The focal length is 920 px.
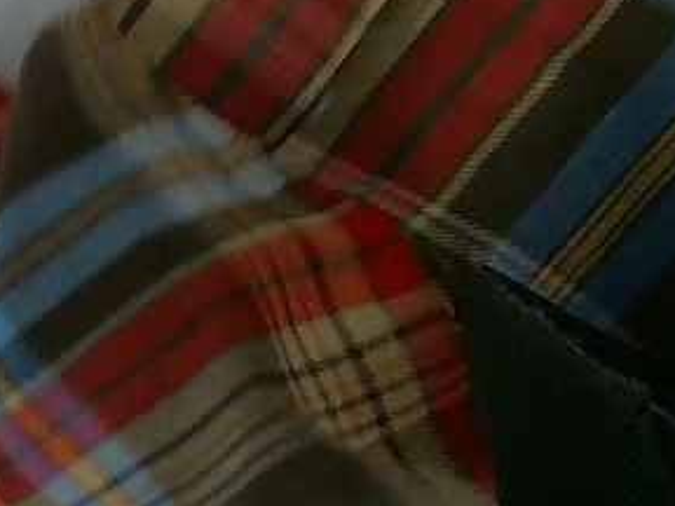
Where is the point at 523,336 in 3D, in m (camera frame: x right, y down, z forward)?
(0.024, 0.010, 0.125)

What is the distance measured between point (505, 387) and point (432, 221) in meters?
0.028

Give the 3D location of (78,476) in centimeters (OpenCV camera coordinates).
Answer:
(-4.6, 4.0, 16.1)

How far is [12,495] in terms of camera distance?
0.549 feet

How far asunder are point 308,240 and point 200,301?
0.020m

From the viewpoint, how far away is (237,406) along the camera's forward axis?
151mm

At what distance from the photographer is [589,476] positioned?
0.106 metres

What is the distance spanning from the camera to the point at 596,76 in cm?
13.9

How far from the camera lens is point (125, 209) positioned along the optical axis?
0.149m

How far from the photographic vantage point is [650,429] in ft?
0.304

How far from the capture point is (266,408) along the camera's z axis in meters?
0.150

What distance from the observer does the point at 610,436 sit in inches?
3.98

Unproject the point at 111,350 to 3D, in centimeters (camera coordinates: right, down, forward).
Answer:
(-3.8, 1.6, 15.3)

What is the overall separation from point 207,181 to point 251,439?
43mm

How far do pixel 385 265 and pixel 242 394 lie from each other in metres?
0.031

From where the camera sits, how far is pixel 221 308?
0.484 feet
